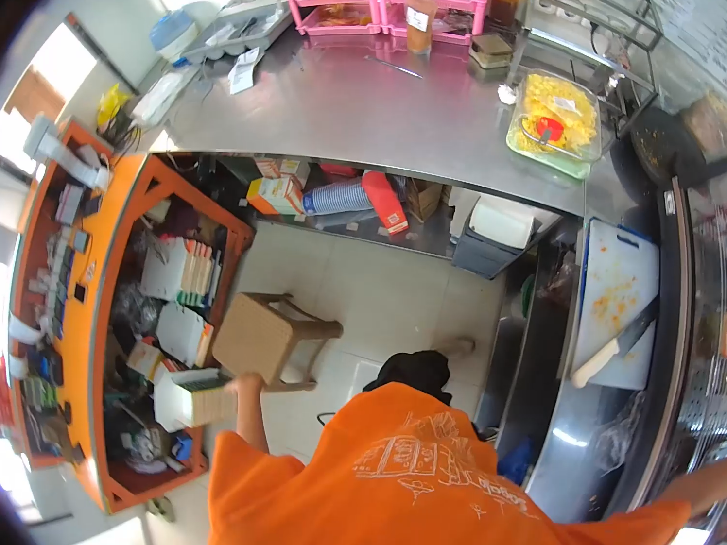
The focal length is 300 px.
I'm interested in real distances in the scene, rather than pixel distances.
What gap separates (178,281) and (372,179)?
98.3cm

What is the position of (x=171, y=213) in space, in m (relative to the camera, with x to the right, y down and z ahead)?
(-0.910, -0.275, 1.165)

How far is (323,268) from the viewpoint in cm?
155.4

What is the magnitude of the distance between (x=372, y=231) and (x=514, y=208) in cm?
73.9

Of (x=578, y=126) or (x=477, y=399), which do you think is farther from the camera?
(x=477, y=399)

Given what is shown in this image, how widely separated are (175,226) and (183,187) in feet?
1.03

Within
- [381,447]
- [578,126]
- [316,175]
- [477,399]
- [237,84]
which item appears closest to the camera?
[381,447]

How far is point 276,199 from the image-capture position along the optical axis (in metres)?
1.36

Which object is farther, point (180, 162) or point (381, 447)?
point (180, 162)

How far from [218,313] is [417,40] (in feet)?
4.81

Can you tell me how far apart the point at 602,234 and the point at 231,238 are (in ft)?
5.14

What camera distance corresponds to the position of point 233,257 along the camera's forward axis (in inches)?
58.26

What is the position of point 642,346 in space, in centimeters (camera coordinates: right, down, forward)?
(59.0, 16.1, 41.2)

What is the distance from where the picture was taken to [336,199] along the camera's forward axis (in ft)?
4.45

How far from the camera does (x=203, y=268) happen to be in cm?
131.2

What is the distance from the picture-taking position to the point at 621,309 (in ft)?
1.47

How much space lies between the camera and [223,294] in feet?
4.79

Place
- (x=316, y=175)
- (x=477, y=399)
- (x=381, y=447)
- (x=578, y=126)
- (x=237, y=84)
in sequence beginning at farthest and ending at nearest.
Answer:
(x=316, y=175)
(x=477, y=399)
(x=237, y=84)
(x=578, y=126)
(x=381, y=447)

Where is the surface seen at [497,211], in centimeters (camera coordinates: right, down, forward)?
(39.4, -18.5, 81.0)

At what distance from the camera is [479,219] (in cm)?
84.0

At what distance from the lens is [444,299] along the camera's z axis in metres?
1.38

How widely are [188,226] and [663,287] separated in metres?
1.77
